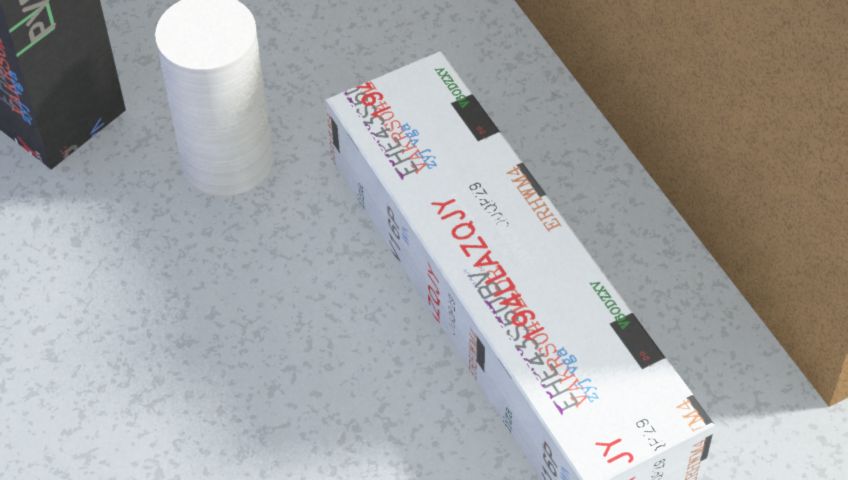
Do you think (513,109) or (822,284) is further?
(513,109)

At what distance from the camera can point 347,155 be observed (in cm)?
64.7

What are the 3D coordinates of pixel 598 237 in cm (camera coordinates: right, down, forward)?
(6.3, -0.1, 64.9)

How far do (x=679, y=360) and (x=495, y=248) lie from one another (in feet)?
0.250

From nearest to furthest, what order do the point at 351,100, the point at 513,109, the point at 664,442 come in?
the point at 664,442
the point at 351,100
the point at 513,109

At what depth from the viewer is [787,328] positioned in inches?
24.09

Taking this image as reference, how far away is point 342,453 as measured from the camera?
1.969 ft

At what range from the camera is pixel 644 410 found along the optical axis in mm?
566

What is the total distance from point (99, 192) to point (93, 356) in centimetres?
7.1

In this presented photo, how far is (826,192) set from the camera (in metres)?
0.548

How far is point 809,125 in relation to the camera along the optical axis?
1.775 feet

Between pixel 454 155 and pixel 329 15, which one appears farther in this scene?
pixel 329 15

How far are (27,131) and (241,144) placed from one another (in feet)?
0.271

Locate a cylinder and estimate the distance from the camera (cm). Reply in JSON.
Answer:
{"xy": [216, 94], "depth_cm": 61.6}

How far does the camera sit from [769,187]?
58.1 cm

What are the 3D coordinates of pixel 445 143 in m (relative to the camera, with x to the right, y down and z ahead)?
(0.007, -0.034, 0.629)

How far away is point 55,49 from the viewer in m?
0.632

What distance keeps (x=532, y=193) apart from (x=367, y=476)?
11.1cm
